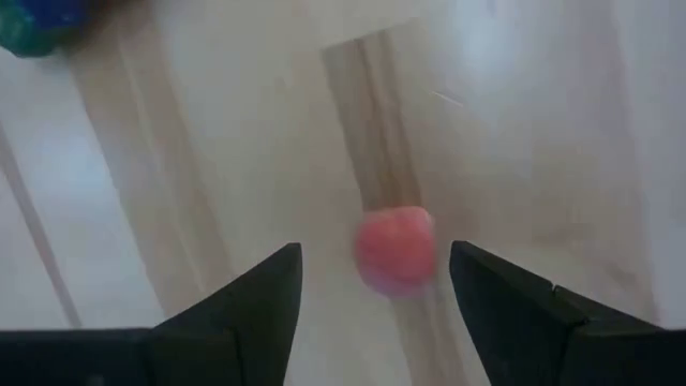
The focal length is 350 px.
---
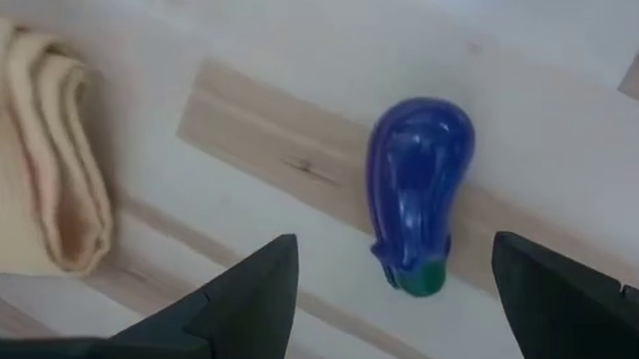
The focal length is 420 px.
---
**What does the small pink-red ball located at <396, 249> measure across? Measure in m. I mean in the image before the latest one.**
About 0.028 m across.

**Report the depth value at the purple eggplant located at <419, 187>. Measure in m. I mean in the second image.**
About 0.141 m.

